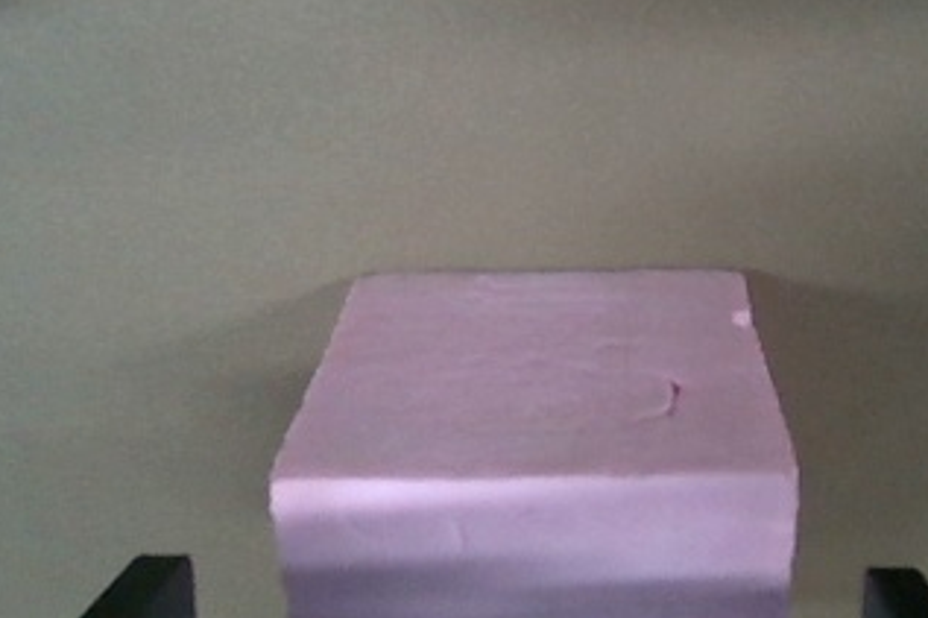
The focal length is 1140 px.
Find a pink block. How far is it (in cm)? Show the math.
Pixel: (537, 481)
Edges: (282, 557), (791, 557)
Size in pixels = 791 - 282 = 509 px
True size ≈ 6.1 cm
Depth = focal length × true size / size in pixels = 1140 × 6.1 / 509 = 13.7 cm
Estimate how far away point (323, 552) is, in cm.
13.5
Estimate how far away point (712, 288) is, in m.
0.181
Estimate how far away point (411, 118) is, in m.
0.178
